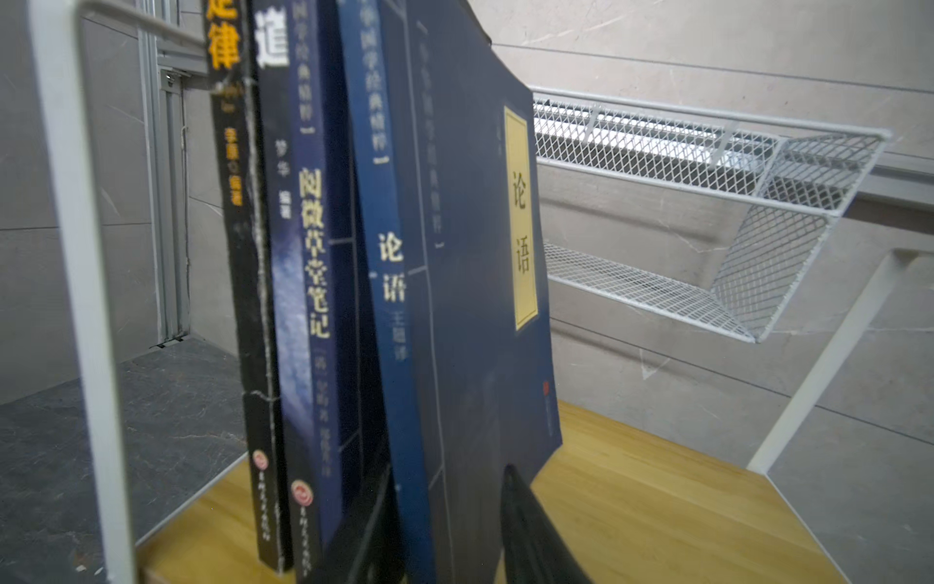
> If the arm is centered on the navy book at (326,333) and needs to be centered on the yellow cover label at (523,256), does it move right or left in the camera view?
right
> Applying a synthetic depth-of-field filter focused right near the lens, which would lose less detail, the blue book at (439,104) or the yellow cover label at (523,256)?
the blue book
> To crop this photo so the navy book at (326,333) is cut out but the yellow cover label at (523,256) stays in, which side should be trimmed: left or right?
left
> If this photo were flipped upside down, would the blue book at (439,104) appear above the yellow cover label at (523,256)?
no
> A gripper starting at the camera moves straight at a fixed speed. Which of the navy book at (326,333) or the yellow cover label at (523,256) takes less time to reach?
the navy book
